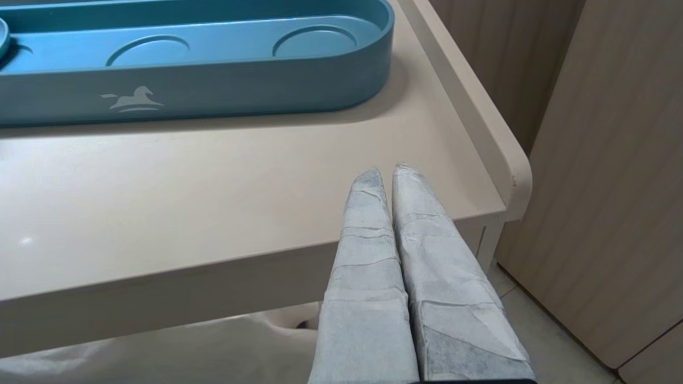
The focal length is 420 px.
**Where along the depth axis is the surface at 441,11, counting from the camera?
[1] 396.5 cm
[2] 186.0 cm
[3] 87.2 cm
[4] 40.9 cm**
[3] 87.2 cm

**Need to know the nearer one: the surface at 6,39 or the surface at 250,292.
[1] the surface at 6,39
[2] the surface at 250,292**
[2] the surface at 250,292

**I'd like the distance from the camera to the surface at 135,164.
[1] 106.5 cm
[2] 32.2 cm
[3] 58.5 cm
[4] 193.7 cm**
[2] 32.2 cm

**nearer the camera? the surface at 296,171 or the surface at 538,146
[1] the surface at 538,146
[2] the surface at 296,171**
[2] the surface at 296,171

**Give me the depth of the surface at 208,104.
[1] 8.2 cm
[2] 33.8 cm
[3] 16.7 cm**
[2] 33.8 cm

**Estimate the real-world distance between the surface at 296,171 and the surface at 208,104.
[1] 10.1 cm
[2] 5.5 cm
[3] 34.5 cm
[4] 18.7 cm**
[1] 10.1 cm

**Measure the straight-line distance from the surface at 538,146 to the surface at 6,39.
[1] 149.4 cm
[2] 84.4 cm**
[2] 84.4 cm

